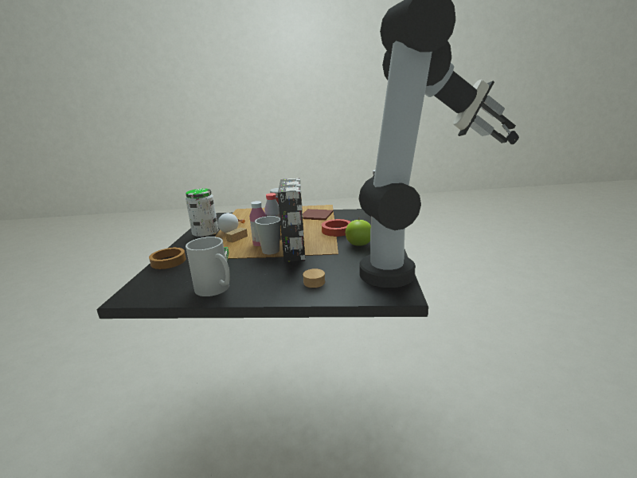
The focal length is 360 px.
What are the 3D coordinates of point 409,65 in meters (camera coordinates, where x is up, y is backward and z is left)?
(0.328, -0.683, -0.173)

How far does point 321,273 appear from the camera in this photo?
849 millimetres

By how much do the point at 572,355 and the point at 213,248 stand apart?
66.12 inches

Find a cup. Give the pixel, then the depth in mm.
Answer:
(269, 233), 994 mm

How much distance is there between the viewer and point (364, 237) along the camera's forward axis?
1.017 m

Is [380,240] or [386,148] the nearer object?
[386,148]

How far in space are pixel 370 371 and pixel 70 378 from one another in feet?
4.452

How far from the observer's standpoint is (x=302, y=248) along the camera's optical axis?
3.147 ft

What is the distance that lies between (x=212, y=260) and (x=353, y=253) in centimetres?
39.2

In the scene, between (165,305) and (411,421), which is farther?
(411,421)

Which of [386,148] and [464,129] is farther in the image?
[464,129]

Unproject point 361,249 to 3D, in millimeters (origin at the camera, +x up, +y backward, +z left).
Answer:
(-31, -1030, -124)

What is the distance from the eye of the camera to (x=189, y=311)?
782mm

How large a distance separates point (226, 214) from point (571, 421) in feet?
4.678

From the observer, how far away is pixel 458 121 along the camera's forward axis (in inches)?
31.01

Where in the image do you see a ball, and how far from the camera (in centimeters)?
(228, 222), 116.8 centimeters

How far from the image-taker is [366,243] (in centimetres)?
103.7

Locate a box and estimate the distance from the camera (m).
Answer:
[291,220], 0.929 m

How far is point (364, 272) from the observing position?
83.6 centimetres

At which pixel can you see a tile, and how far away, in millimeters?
[317, 214], 1326 millimeters

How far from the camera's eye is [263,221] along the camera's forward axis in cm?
104.3
